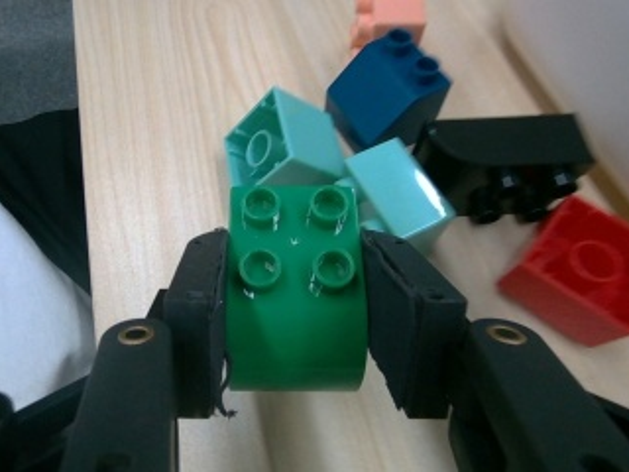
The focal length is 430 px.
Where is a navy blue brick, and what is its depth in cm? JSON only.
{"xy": [384, 91], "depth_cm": 15.3}
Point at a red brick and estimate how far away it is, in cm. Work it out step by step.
Position in the image: (588, 274)
Opposite edges: (554, 326), (622, 218)
Apparent span = sqrt((622 - 554)^2 + (326 - 218)^2) = 128 px
Real span ≈ 3.7 cm
Distance = focal length * real span / apparent span = 430 * 3.7 / 128 = 12.4 cm
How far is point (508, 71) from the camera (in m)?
0.184
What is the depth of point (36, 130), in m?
0.280
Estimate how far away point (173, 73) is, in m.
0.197
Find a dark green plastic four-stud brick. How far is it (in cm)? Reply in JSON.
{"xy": [293, 286], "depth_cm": 9.5}
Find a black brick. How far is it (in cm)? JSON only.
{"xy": [515, 158], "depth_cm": 12.8}
